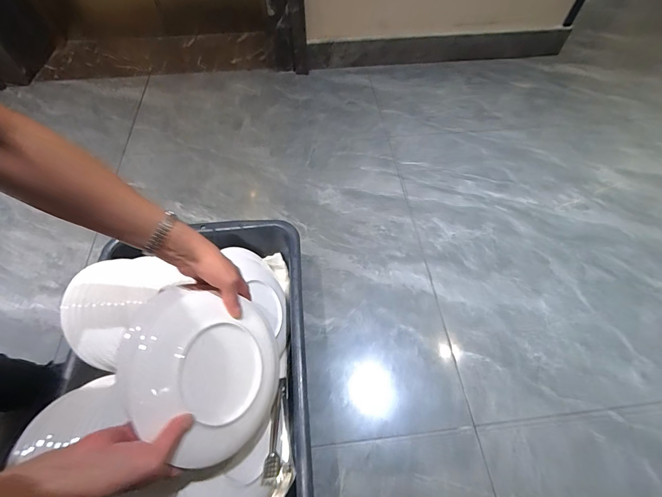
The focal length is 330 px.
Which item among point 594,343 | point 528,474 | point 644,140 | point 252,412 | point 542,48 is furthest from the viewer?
point 542,48

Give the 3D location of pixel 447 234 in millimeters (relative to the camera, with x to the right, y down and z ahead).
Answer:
(296, -36, 827)

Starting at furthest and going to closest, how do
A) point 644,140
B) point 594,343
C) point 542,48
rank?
point 542,48, point 644,140, point 594,343

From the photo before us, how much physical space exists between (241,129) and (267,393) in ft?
2.814

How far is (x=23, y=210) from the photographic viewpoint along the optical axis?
2.819ft

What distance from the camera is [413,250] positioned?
31.46 inches

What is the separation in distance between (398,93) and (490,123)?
33.2 centimetres

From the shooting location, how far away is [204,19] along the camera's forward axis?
149.3 cm

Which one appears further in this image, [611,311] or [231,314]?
[611,311]

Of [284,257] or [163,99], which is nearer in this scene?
[284,257]

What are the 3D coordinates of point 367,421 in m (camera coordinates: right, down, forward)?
(0.068, 0.319, 0.600)

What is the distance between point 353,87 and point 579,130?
75.0 centimetres

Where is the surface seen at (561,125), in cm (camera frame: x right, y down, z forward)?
(74.1, -39.6, 104.6)

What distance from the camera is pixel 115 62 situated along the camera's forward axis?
50.36 inches

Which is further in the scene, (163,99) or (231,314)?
(163,99)

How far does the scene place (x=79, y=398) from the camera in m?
0.483

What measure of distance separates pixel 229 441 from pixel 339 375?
0.940ft

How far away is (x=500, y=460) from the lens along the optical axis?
1.864 ft

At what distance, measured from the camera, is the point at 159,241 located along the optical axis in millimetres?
385

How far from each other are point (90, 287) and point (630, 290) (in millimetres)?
1104

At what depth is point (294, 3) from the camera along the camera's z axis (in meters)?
1.035

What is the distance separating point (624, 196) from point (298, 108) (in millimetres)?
1004

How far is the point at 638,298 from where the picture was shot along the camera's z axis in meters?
0.736
